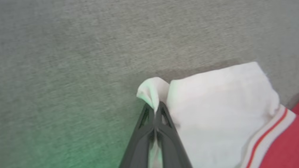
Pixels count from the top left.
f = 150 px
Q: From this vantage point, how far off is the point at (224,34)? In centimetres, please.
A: Approx. 15.9 centimetres
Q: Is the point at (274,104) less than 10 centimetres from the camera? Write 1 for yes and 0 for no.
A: 0
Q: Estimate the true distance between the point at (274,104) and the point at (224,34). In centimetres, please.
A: Approx. 9.0 centimetres
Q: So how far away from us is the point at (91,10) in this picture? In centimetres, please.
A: Approx. 13.5 centimetres
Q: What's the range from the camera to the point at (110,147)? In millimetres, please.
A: Approx. 114 millimetres
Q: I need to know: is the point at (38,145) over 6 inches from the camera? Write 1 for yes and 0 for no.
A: 0
